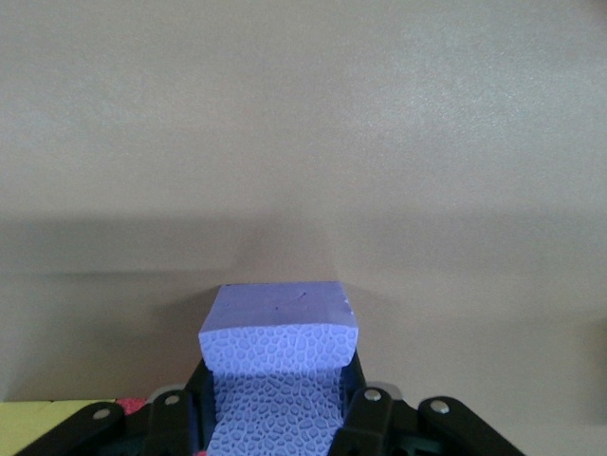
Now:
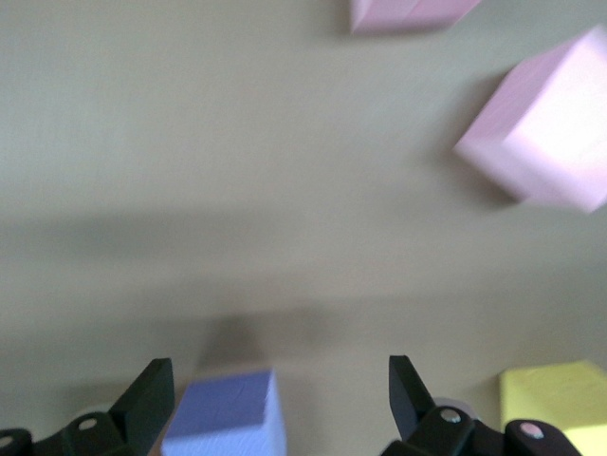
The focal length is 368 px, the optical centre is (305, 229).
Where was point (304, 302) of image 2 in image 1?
[396, 182]
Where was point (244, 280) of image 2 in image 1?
[317, 142]
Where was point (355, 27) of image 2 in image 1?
out of view
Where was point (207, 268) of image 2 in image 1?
[268, 120]
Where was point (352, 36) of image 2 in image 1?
out of view
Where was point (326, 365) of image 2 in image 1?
[416, 275]
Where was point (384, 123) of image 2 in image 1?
out of view
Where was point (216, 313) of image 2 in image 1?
[275, 187]
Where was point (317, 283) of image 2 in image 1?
[415, 156]
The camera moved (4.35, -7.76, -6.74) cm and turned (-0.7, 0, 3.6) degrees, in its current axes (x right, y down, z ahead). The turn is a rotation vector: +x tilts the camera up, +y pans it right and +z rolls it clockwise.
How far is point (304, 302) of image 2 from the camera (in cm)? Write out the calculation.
Match in image 1: (396, 182)
Lens distortion: small
Corrected for the turn = (396, 182) rotated by (0.7, 0, -3.6) degrees = (393, 172)
Disparity in y = 172 - 302 = -130 px
Pixels from centre = 172 - 229 = -57 px
Depth = (focal length * move down - pixels from centre * move ahead) / disparity = (368 * (-7.76) - (-57) * (-6.74)) / (-130) = (-2855.68 - 384.18) / (-130) = -3239.86 / (-130) = 24.9 cm
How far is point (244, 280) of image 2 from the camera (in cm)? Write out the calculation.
Match in image 1: (317, 142)
Lens distortion: small
Corrected for the turn = (317, 142) rotated by (0.7, 0, -3.6) degrees = (311, 137)
Disparity in y = 137 - 280 = -143 px
Pixels from centre = 137 - 229 = -92 px
Depth = (focal length * move down - pixels from centre * move ahead) / disparity = (368 * (-7.76) - (-92) * (-6.74)) / (-143) = (-2855.68 - 620.08) / (-143) = -3475.76 / (-143) = 24.3 cm
